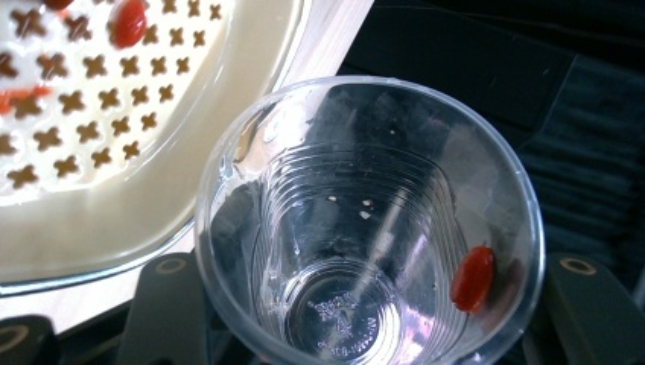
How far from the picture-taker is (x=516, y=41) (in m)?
1.478

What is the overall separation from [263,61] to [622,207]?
2.241 meters

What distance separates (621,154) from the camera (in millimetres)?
1667

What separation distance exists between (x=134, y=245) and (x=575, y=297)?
120mm

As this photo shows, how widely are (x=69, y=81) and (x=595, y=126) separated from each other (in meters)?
2.187

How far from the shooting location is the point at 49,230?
96mm

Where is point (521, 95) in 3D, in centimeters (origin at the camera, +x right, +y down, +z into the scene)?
(91.1, -40.3, 149.3)

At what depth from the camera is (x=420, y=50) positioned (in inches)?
63.52

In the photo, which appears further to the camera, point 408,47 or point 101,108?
point 408,47

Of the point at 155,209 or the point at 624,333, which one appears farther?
the point at 155,209

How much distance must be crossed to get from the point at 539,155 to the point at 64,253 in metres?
2.111

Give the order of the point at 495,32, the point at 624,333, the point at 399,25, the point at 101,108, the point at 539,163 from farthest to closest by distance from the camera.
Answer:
the point at 539,163
the point at 399,25
the point at 495,32
the point at 101,108
the point at 624,333

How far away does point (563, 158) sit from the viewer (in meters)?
1.747

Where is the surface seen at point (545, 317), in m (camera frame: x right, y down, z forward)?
(0.044, 0.027, 0.065)

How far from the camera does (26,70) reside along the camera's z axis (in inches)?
3.26

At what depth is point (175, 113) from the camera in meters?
0.133

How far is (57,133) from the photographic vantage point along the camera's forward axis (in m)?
0.096
